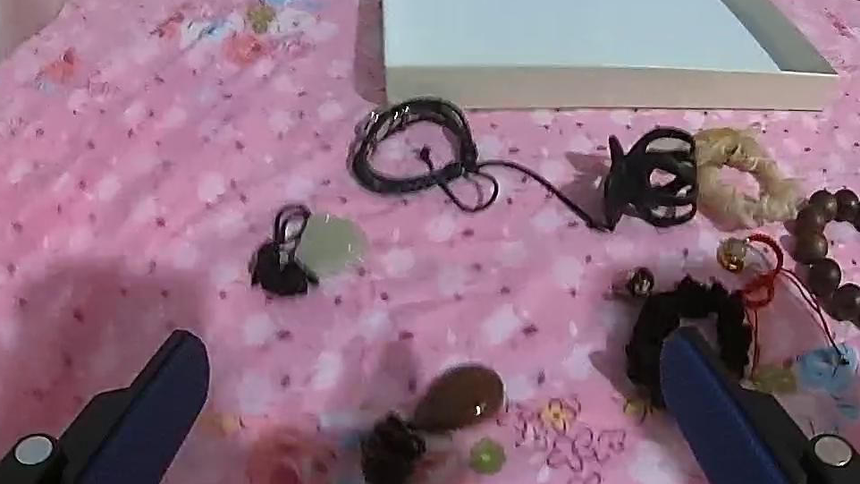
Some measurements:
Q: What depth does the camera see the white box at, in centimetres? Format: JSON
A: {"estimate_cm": 40.3}
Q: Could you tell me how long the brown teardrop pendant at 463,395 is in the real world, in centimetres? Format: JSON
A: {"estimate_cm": 3.5}
